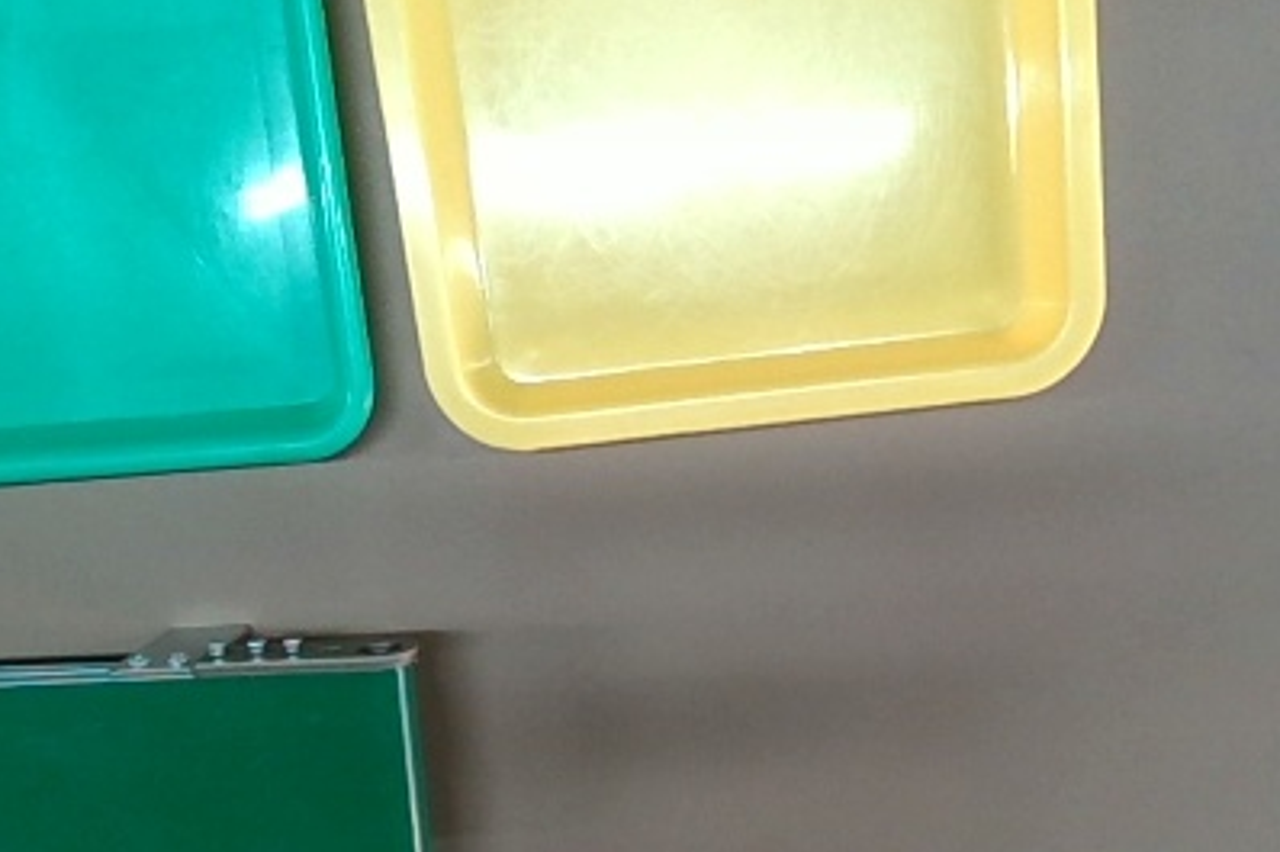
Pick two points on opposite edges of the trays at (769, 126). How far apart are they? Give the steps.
True size ≈ 26.6 cm
Edge pixels: (388, 140), (1098, 115)
Size in pixels = √((1098 - 388)² + (140 - 115)²) = 710 px
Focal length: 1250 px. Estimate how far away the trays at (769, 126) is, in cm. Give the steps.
Distance = focal length × true size / size in pixels = 1250 × 26.6 / 710 = 46.8 cm
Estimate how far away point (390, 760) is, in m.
0.481
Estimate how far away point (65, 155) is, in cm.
48.8
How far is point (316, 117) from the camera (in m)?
0.468
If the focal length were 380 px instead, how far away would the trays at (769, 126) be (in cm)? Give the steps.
Distance = focal length × true size / size in pixels = 380 × 26.6 / 710 = 14.2 cm
